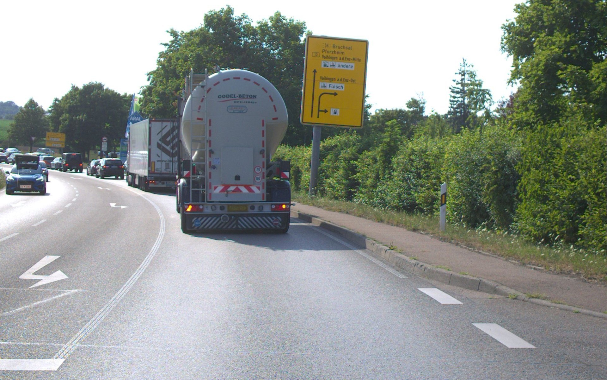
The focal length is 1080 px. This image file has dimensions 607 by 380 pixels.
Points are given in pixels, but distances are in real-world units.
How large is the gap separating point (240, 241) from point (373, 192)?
13442 millimetres

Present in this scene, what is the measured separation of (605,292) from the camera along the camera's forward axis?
43.0ft

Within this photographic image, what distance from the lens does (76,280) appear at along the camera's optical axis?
14.7 m

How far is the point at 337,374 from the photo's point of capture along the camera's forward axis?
8206mm

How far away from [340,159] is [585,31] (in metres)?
18.3

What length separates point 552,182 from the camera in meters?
18.9

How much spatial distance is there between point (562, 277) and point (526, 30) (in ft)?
41.0

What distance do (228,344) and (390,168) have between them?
2500 centimetres

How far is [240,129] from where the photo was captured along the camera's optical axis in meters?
24.5

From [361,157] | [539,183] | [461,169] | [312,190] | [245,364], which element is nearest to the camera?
[245,364]

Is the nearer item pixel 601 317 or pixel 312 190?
pixel 601 317

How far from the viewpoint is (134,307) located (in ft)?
39.3

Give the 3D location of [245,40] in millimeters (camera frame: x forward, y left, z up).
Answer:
(77389, 4027, 10318)

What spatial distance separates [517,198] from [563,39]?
3.91m

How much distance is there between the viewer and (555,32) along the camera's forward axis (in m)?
24.7

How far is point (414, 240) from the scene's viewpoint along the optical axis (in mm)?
21536

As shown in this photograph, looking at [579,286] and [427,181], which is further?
[427,181]

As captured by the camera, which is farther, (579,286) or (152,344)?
(579,286)

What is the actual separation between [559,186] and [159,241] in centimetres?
842

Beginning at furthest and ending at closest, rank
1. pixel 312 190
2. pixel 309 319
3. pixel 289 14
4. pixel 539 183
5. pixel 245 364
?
pixel 289 14
pixel 312 190
pixel 539 183
pixel 309 319
pixel 245 364

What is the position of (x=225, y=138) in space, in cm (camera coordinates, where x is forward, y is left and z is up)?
(2449, 172, 107)

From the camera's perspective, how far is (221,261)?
58.5 ft

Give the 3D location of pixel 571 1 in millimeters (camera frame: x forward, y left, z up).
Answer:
(21955, -5471, 3704)
